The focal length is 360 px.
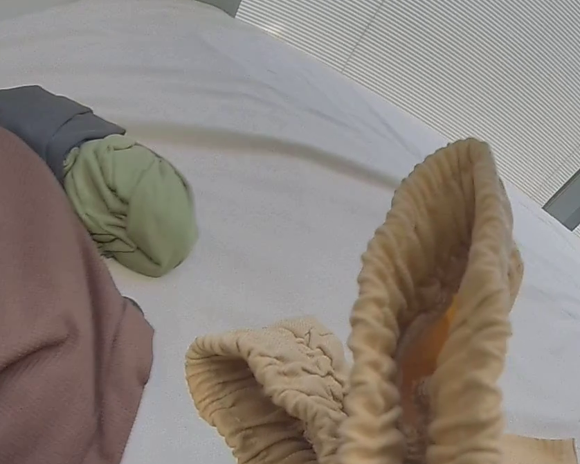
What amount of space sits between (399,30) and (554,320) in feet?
3.191

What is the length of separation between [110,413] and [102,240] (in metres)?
0.132

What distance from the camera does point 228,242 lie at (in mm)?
330

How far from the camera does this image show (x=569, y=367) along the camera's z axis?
15.43 inches

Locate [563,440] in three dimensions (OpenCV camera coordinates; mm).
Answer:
(286, 211, 260)

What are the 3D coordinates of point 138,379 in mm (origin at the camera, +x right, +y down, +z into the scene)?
(-94, 81, 202)

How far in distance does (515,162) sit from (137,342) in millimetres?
1372

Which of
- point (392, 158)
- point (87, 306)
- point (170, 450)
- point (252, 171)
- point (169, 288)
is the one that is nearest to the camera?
point (170, 450)

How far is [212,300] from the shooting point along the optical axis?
27.8cm

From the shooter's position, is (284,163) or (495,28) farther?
(495,28)

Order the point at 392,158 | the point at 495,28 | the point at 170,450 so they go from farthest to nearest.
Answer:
the point at 495,28, the point at 392,158, the point at 170,450

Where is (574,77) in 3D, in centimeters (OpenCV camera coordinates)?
(89.9, -60.1, 98.0)

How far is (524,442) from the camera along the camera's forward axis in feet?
0.835

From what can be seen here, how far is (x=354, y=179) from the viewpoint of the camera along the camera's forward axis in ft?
1.682

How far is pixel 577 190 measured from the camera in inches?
43.81

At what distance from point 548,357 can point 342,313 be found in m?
0.328

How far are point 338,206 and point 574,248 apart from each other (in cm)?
96.3

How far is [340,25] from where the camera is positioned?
1091 mm

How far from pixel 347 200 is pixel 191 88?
28.6 cm

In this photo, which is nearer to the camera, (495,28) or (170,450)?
(170,450)

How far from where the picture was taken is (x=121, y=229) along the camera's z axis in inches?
10.66

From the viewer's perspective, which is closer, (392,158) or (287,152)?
(287,152)

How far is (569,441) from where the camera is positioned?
26.1cm
